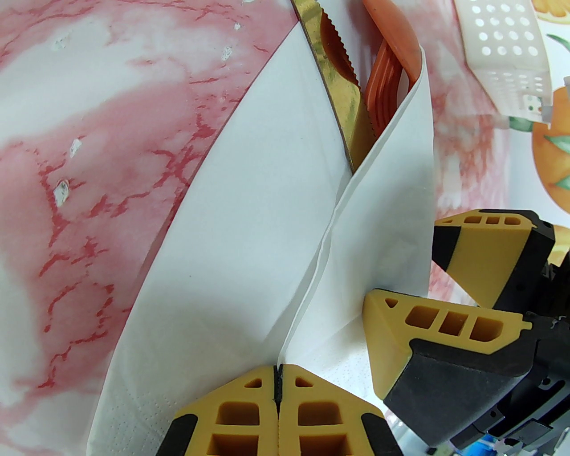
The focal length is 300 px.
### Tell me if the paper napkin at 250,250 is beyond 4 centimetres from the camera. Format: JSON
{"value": true}

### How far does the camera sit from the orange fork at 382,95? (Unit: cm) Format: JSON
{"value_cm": 9.9}

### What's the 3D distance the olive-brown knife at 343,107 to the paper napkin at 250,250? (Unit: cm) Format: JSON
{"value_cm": 5.5}

